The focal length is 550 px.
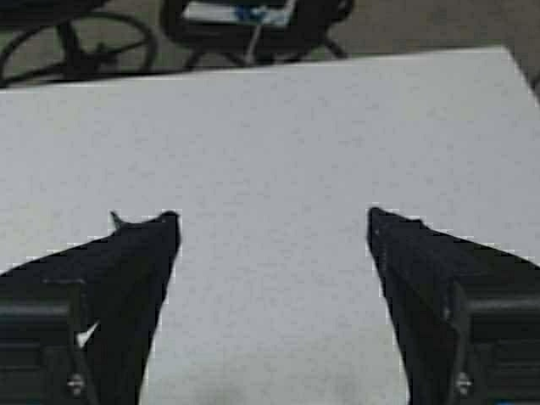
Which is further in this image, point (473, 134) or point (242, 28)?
point (242, 28)

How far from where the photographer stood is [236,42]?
3.635 feet

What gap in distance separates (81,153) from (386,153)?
306mm

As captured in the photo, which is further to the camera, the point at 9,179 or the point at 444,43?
the point at 444,43

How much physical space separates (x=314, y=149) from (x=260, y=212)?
9.1 cm

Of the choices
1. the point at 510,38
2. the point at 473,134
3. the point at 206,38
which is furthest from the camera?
the point at 510,38

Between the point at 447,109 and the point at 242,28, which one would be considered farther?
the point at 242,28

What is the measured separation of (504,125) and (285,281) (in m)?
0.280

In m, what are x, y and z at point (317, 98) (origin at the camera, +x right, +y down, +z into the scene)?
(0.051, -0.112, 0.583)

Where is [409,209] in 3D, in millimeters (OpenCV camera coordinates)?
(125, 6, 486)

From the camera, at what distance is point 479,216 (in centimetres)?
47.6

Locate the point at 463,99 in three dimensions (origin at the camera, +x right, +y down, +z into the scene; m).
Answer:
(0.205, -0.109, 0.566)

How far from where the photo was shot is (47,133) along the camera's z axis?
58.0 centimetres

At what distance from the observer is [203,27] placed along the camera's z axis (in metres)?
1.150

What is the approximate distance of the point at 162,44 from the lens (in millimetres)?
1875

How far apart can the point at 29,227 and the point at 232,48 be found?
0.691 metres

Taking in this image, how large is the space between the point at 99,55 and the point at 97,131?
1.153 metres

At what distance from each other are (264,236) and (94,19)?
5.884ft

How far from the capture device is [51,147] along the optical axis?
0.568 m

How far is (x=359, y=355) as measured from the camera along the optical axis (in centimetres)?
41.0

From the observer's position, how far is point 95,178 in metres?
0.538

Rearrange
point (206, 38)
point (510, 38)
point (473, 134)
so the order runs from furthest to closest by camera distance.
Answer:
point (510, 38) → point (206, 38) → point (473, 134)

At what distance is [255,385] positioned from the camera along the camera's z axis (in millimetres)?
403
